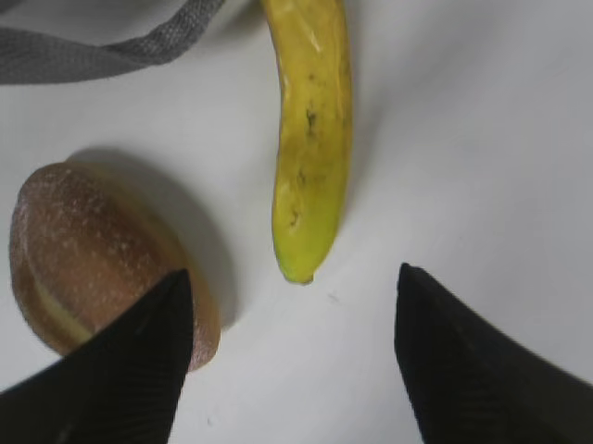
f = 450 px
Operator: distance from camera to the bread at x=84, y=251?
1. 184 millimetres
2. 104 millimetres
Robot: 1
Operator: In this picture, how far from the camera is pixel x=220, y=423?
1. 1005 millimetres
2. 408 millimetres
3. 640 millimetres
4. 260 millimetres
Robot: 4
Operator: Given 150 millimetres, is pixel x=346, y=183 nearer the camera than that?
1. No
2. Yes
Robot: 1
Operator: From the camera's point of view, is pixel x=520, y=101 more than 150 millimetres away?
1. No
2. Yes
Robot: 2
